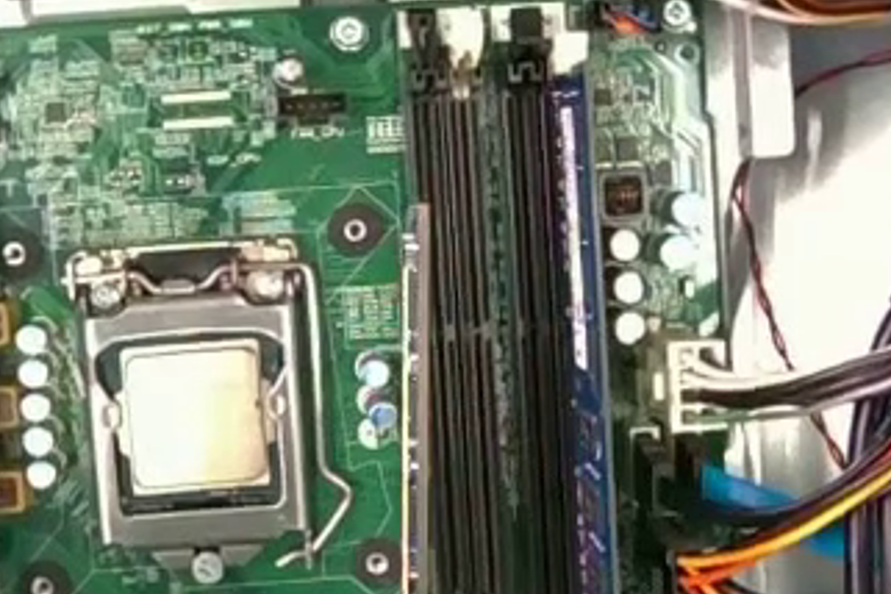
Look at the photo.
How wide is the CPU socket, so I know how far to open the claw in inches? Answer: 1.9
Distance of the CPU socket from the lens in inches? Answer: 9.4
